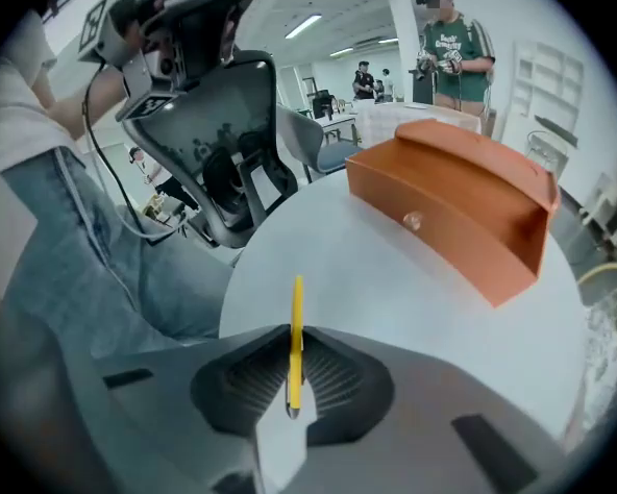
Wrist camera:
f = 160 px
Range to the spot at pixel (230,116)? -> approximately 15.7 inches
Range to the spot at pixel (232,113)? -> approximately 15.7 inches
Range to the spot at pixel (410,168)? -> approximately 8.7 inches
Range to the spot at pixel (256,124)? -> approximately 19.0 inches
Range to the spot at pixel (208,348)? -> approximately 2.3 inches
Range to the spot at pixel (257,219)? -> approximately 23.6 inches
